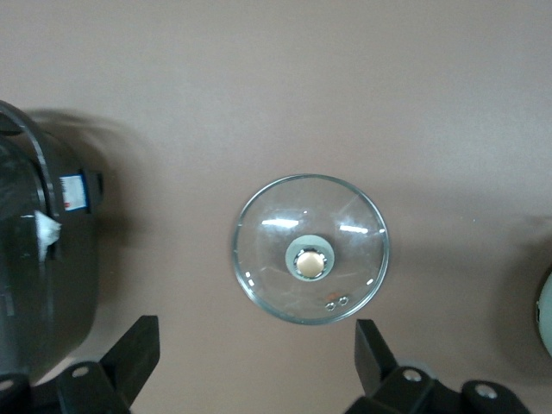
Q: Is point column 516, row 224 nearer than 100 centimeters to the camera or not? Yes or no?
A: Yes
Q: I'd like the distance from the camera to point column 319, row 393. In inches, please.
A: 21.9 inches
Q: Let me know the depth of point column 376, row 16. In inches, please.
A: 18.1 inches
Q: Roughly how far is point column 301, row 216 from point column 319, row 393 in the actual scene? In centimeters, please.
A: 30.3 centimeters
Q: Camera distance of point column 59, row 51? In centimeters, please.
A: 49.8 centimeters
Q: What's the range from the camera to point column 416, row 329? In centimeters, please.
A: 52.6 centimeters
